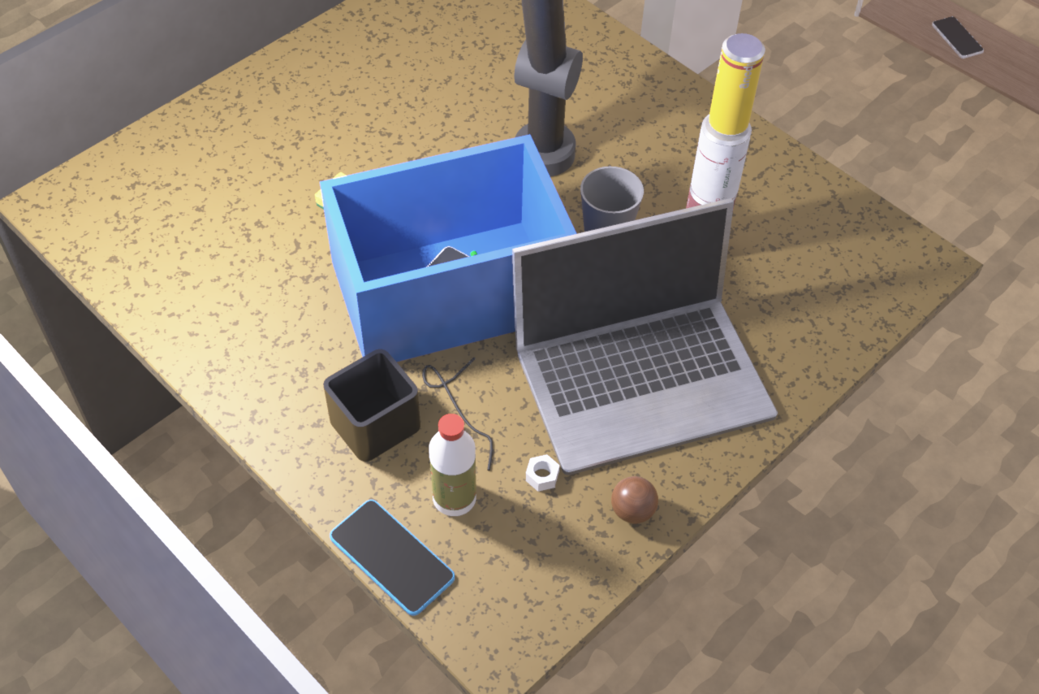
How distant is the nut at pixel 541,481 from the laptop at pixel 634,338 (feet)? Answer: About 0.9 ft.
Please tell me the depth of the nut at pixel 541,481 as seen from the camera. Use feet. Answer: About 5.4 ft.
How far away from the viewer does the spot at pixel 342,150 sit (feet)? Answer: About 6.6 ft.
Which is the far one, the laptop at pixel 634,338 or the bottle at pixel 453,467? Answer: The laptop.
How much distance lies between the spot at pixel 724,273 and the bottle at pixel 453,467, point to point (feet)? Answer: About 1.7 ft.
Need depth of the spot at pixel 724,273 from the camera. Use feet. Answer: About 5.9 ft.
